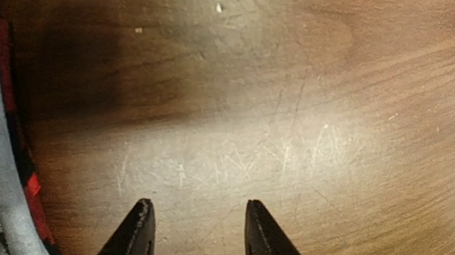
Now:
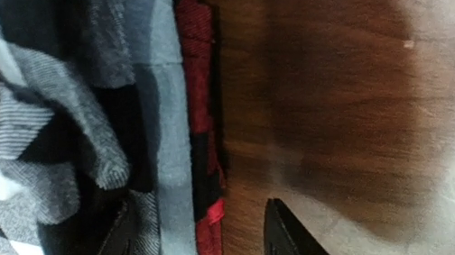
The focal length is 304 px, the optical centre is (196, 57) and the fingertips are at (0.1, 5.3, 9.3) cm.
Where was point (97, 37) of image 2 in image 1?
out of view
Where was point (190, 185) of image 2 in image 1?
[11, 152]
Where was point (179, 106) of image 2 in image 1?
out of view
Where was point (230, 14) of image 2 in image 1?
[20, 27]
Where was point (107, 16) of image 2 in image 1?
out of view
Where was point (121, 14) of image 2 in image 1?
out of view
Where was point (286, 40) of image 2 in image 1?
[60, 39]
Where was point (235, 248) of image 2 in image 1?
[58, 222]
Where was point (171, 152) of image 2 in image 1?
out of view
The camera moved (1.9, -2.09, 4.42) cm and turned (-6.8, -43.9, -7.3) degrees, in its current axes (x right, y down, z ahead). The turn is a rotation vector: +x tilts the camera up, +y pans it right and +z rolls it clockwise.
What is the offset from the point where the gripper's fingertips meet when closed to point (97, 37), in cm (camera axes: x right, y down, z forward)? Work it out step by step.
Match in image 1: out of view, so can't triangulate
Depth ≈ 7.5 cm
Right of the camera = (x − centre x) × depth ÷ focal length = (97 − 196) × 7.5 ÷ 304 = -2.4 cm
Down from the camera = (y − centre y) × depth ÷ focal length = (37 − 57) × 7.5 ÷ 304 = -0.5 cm
From the fingertips = (right, down, depth) − fingertips = (-2.4, -0.5, 7.5) − (0.1, 5.3, 9.3) = (-2.5, -5.8, -1.8) cm
Between the fingers? no
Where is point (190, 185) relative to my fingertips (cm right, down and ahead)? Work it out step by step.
Match in image 1: (11, 152)
Lens distortion: large, but it has little effect on this depth
Without the rotation = (11, 152) rotated by (6.8, 43.9, 7.3) degrees = (258, 96)
Shift in y = 96 − 185 = -89 px
Pixels from centre = 96 − 57 = 39 px
Depth = (focal length × move down − pixels from centre × move ahead) ÷ shift = (304 × (-2.09) − 39 × 4.42) ÷ (-89) = (-635.36 − 172.38) ÷ (-89) = -807.74 ÷ (-89) = 9.1 cm
Right of the camera ≈ -0.2 cm
Down from the camera ≈ 4.1 cm
From the fingertips = (right, down, depth) − fingertips = (-0.2, 4.1, 9.1) − (0.1, 5.3, 9.3) = (-0.3, -1.2, -0.2) cm
Between the fingers? maybe
